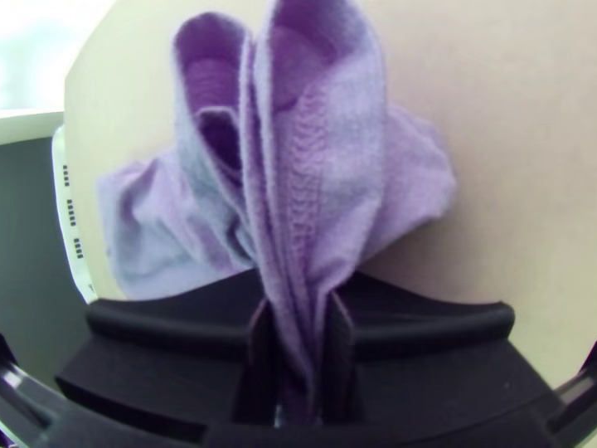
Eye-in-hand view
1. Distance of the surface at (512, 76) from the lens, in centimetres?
Somewhere near 7.5 cm.
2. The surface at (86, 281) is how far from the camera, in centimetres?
Estimated at 82.6 cm.
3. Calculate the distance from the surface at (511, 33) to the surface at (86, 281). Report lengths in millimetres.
roughly 1189 mm
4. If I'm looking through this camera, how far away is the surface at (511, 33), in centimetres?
It's 6.9 cm away.
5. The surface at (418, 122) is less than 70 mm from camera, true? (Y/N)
N
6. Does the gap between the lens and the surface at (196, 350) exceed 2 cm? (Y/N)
Y
